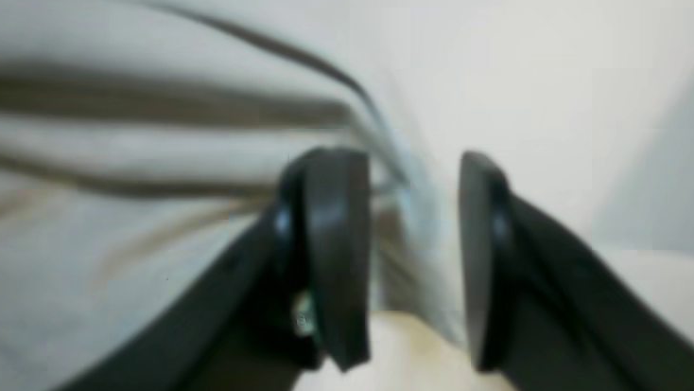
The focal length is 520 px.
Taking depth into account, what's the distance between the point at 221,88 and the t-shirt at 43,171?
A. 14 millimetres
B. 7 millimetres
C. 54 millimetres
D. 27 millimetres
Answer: C. 54 millimetres
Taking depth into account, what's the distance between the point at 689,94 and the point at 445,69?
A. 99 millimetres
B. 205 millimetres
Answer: A. 99 millimetres
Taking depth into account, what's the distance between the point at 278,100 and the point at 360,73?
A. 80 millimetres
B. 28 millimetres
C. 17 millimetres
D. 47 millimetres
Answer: B. 28 millimetres
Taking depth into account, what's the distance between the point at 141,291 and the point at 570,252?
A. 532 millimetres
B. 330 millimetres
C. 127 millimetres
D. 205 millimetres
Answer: C. 127 millimetres
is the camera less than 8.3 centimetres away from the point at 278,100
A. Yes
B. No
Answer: B. No
